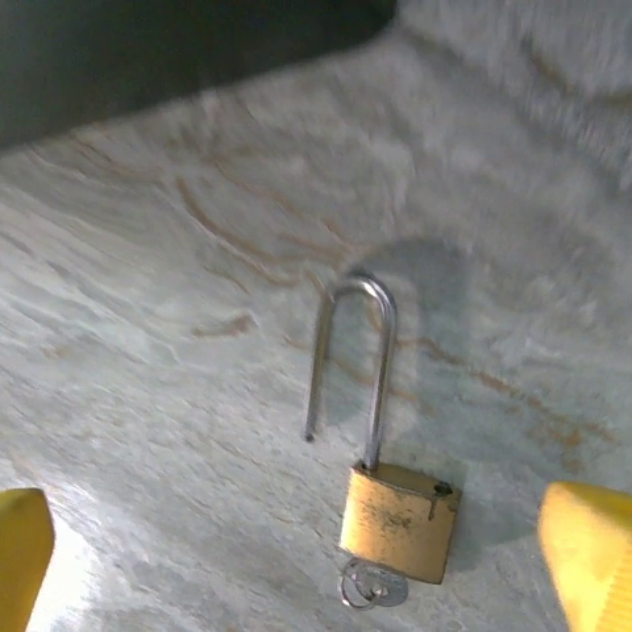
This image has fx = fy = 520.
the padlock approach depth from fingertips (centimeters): 3.2
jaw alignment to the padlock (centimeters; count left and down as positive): (-2.8, +3.6)
